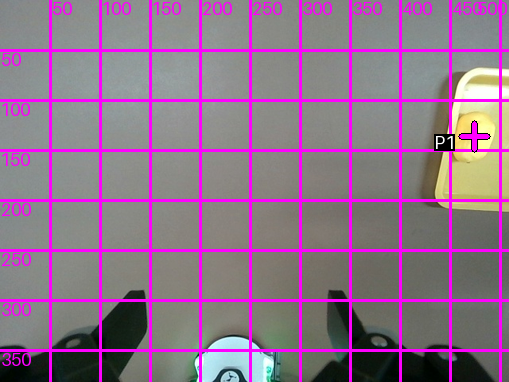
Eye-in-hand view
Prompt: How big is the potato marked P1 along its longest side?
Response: 3.7 in.

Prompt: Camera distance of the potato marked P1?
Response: 22.2 in.

